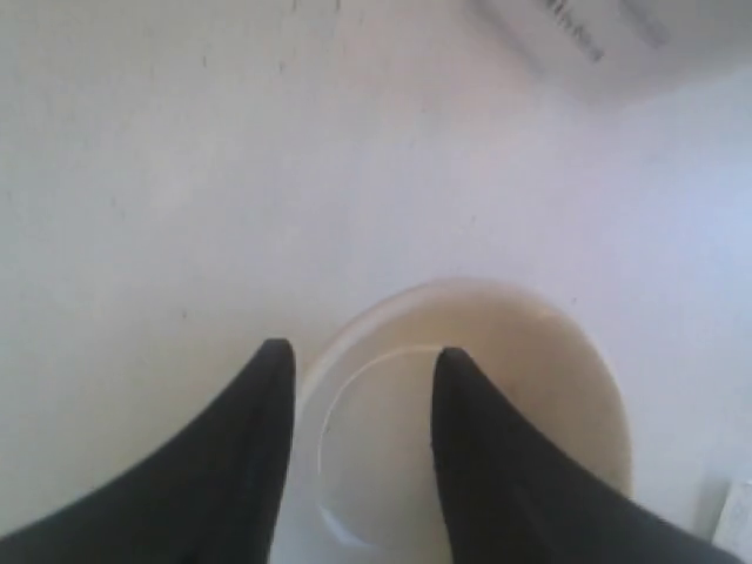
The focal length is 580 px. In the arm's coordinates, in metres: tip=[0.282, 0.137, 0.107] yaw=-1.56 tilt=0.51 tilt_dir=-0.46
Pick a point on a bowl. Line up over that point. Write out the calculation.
Bowl: at (529, 353)
Spot straight below the gripper: (295, 363)
Error right in the picture ~ 0.082 m
Error up in the picture ~ 0.006 m
Picture right, in the arm's axes = (cos(yaw), sin(yaw)) = (cos(-1.56), sin(-1.56)) = (0.011, -1.000)
Picture up, in the arm's axes = (-sin(yaw), cos(yaw)) = (1.000, 0.011)
Move = error right * picture right + error up * picture up = 0.082 * (0.011, -1.000) + 0.006 * (1.000, 0.011) = (0.007, -0.082) m
New position = tip + move = (0.282, 0.137) + (0.007, -0.082) = (0.289, 0.055) m
Length of the move = sqrt(0.007**2 + (-0.082)**2) = 0.082 m
Lined up before the move (within 0.02 m)? 0.082 >= 0.02, so no
